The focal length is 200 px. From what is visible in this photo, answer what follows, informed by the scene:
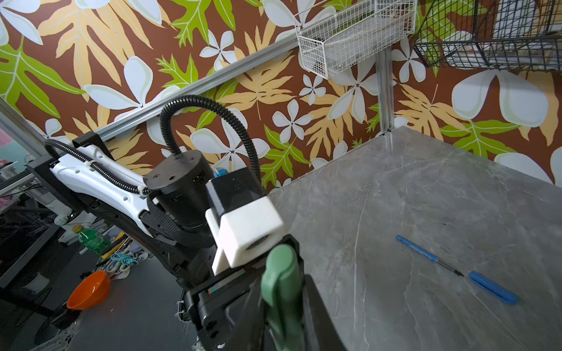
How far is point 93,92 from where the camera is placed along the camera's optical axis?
19.91 inches

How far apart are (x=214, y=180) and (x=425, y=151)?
0.705m

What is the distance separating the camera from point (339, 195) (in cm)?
61.6

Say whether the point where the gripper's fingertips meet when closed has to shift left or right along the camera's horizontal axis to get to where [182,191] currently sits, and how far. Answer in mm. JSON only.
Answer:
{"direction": "left", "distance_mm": 90}

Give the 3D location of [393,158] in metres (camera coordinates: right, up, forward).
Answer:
(0.373, 0.052, 0.646)

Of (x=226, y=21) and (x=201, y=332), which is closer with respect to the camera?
(x=201, y=332)

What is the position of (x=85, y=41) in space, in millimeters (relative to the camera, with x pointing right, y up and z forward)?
(-455, 290, 459)

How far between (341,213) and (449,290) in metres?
0.261

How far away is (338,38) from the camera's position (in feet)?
1.886

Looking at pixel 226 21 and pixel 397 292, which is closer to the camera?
pixel 397 292

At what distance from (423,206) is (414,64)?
1.334ft

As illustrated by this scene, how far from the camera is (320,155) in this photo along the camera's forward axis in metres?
0.808

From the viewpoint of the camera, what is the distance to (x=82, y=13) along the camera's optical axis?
0.438 m

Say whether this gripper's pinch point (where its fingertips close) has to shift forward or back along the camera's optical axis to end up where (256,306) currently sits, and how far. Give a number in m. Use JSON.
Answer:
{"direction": "back", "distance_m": 0.021}

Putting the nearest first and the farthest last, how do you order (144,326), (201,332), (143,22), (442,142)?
(201,332), (143,22), (144,326), (442,142)

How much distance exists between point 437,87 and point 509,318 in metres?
0.522

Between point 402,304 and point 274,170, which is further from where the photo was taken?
point 274,170

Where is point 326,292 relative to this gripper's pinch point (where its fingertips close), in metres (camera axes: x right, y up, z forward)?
(0.100, -0.185, 0.329)

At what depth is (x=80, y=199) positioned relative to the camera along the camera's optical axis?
0.335 m

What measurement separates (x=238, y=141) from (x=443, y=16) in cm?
61.7

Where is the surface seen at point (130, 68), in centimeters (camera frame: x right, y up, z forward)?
(-38.3, 25.5, 50.5)

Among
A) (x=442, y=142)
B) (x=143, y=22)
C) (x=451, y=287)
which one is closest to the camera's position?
(x=451, y=287)

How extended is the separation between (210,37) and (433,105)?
2.208ft

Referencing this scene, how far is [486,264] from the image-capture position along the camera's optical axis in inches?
14.13

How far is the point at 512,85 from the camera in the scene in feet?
1.353

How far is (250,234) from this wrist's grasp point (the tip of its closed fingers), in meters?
0.028

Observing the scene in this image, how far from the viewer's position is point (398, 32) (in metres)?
0.505
